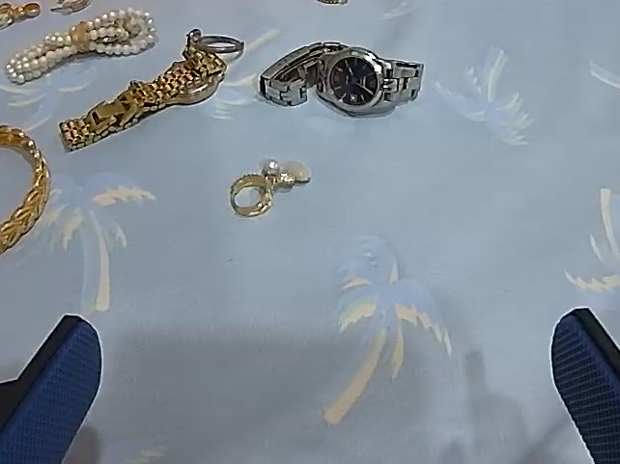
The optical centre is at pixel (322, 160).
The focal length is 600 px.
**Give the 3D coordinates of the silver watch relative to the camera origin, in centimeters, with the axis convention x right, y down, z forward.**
[0.8, -3.2, 22.0]

